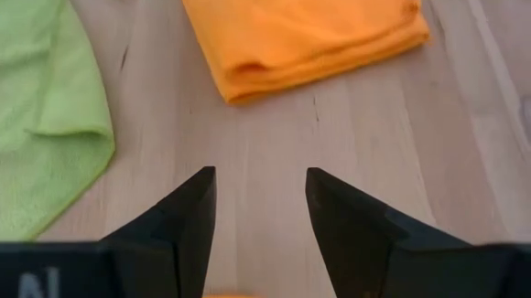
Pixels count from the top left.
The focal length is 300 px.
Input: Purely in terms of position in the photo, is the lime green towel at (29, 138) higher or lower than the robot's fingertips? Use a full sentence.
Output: The lime green towel at (29, 138) is higher in the photo.
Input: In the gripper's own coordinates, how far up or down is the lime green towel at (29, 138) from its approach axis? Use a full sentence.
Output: For the arm to point straight at the lime green towel at (29, 138), its up/down shift in the end effector's frame is 2.8 cm down.
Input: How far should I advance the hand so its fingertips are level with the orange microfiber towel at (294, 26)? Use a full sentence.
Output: Measured along the approach axis, the fingertips are short of the orange microfiber towel at (294, 26) by 17.9 cm.
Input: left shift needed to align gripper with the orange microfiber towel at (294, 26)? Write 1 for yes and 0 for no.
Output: 0
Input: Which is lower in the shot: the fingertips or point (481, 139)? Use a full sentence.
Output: The fingertips are lower in the shot.
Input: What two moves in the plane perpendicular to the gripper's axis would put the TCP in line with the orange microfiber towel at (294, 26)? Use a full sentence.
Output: To center the orange microfiber towel at (294, 26) on the tool axis, the gripper moves 3.8 cm right and 5.4 cm up.
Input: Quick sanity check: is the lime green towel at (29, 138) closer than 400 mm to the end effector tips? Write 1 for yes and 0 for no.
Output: 1
